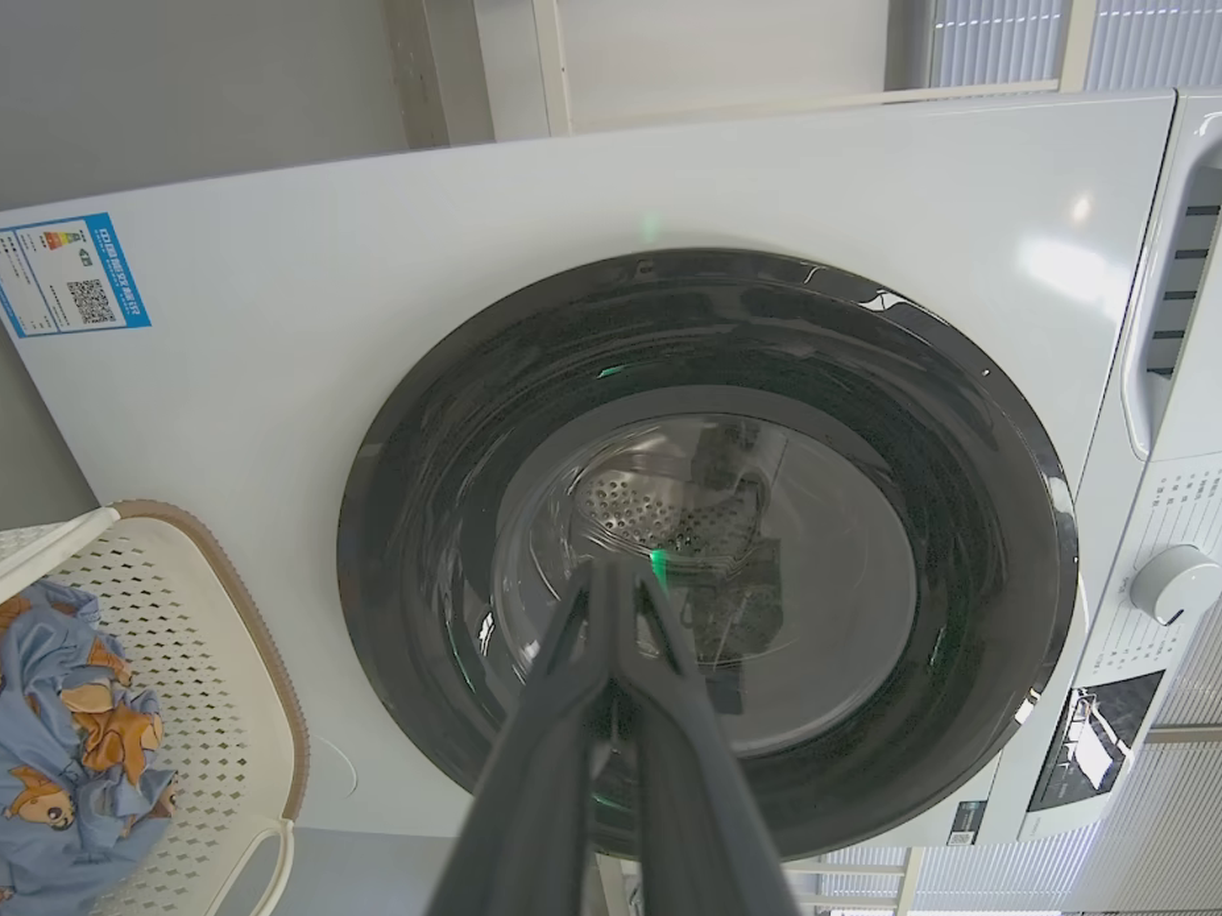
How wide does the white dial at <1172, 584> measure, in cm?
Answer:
5.0 cm
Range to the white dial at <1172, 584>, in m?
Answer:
0.391 m
